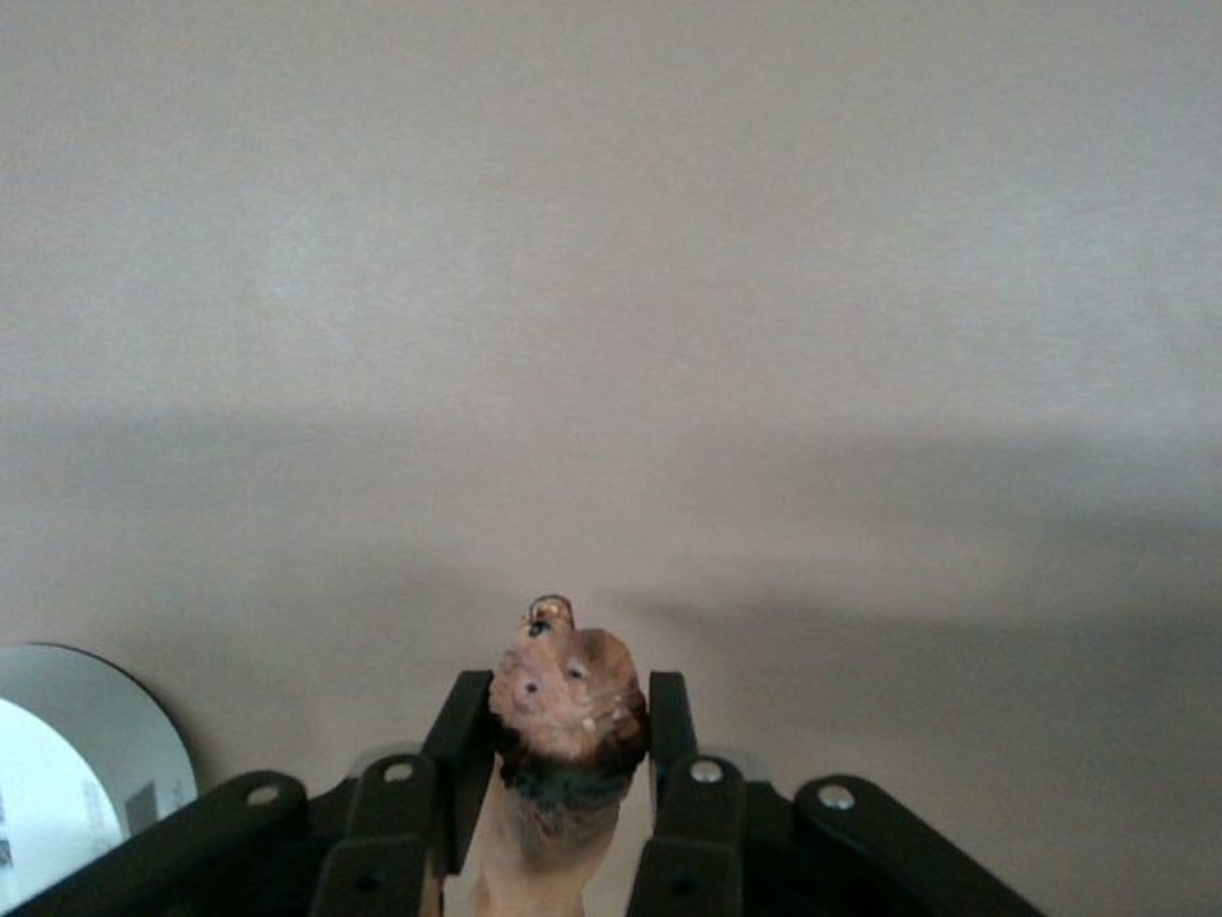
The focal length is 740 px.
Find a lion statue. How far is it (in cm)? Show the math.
Location: (566, 705)
Edge pixels: (496, 754), (637, 768)
Span in the image = √((637 - 496)² + (768 - 754)²) = 142 px
Actual span ≈ 2.7 cm
Distance from the camera = focal length · actual span / span in the image = 740 · 2.7 / 142 = 14.1 cm
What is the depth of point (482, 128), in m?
0.239
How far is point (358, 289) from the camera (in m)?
0.249
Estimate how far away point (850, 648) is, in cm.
25.1
